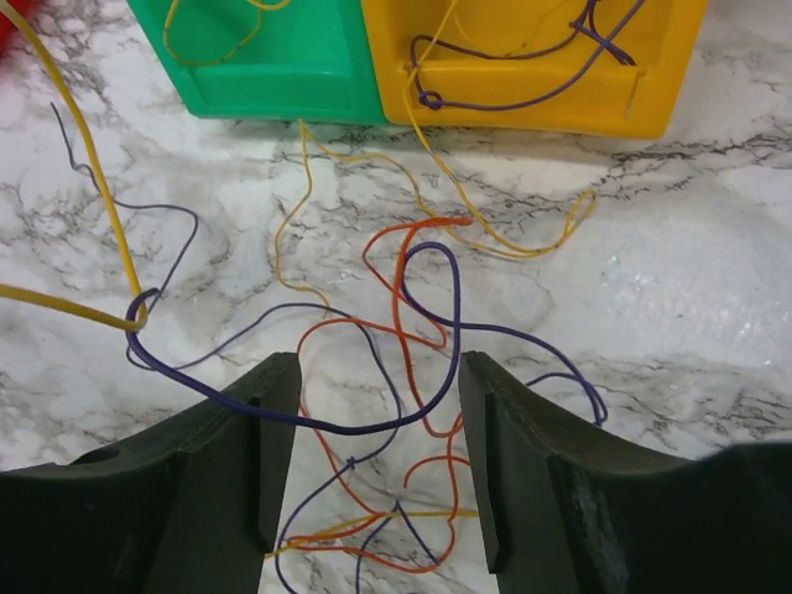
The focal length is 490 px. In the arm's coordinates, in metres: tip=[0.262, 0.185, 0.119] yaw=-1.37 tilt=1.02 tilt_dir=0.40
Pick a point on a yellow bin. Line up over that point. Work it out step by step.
Yellow bin: pixel (623, 95)
Going straight down, the gripper lands at: (451, 360)
Gap right in the image ≈ 0.081 m
Gap up in the image ≈ 0.100 m
Image right, in the arm's axes = (cos(yaw), sin(yaw)) = (cos(-1.37), sin(-1.37)) = (0.199, -0.980)
Image up, in the arm's axes = (-sin(yaw), cos(yaw)) = (0.980, 0.199)
Move = gap right × image right + gap up × image up = 0.081 × (0.199, -0.980) + 0.100 × (0.980, 0.199) = (0.114, -0.059) m
New position = tip + move = (0.262, 0.185) + (0.114, -0.059) = (0.376, 0.126) m
Length of the move = √(0.114² + (-0.059)²) = 0.128 m
Lined up before moving (within 0.02 m)? 0.128 ≥ 0.02, so no
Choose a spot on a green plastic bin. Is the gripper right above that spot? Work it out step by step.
Green plastic bin: pixel (306, 68)
Going straight down, the gripper lands at: (451, 360)
Gap right in the image ≈ -0.055 m
Gap up in the image ≈ 0.138 m
Image right, in the arm's axes = (cos(yaw), sin(yaw)) = (cos(-1.37), sin(-1.37)) = (0.199, -0.980)
Image up, in the arm's axes = (-sin(yaw), cos(yaw)) = (0.980, 0.199)
Move = gap right × image right + gap up × image up = -0.055 × (0.199, -0.980) + 0.138 × (0.980, 0.199) = (0.124, 0.081) m
New position = tip + move = (0.262, 0.185) + (0.124, 0.081) = (0.386, 0.266) m
Length of the move = √(0.124² + 0.081²) = 0.148 m
Lined up (within 0.02 m)? 0.148 ≥ 0.02, so no
